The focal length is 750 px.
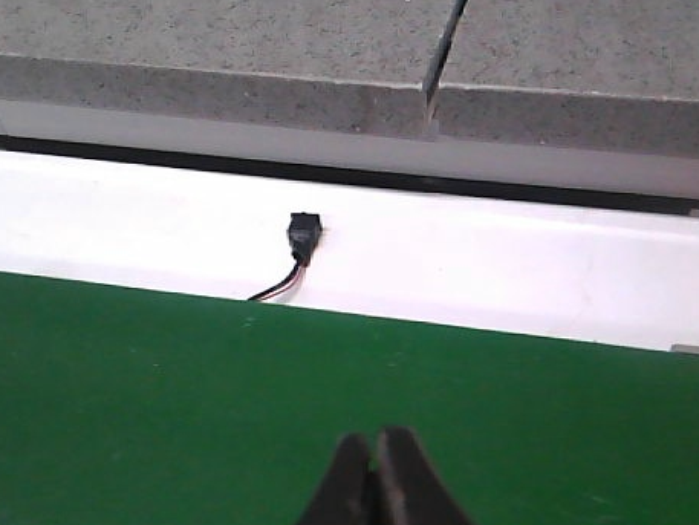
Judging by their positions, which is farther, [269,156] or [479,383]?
[269,156]

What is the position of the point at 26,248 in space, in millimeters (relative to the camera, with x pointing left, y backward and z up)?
(231, -550, 10)

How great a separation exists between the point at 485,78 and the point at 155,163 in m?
0.275

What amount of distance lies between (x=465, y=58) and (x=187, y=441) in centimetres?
29.6

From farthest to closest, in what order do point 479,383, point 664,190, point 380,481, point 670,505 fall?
point 664,190 > point 479,383 > point 670,505 > point 380,481

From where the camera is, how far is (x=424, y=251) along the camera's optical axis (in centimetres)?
50.5

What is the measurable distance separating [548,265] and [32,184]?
39.8 centimetres

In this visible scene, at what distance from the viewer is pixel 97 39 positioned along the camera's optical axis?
0.551 meters

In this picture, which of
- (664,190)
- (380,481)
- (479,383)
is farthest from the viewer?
(664,190)

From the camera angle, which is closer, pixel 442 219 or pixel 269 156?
pixel 442 219

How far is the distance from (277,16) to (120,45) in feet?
0.369

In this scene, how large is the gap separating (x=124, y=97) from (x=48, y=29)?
0.274 feet

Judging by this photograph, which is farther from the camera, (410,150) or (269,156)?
(269,156)

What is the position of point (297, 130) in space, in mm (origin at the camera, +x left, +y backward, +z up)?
(37, -542, 94)

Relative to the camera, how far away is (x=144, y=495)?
32.6 centimetres

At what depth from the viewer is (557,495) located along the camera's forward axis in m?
0.305

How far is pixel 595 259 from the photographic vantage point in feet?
1.584

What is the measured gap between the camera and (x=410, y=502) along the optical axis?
0.288ft

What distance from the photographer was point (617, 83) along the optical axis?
452 millimetres

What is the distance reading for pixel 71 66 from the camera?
541 mm

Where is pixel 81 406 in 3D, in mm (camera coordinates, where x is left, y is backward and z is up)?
(127, -362, -69)

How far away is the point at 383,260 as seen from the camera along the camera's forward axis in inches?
19.81

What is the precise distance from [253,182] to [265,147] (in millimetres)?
28
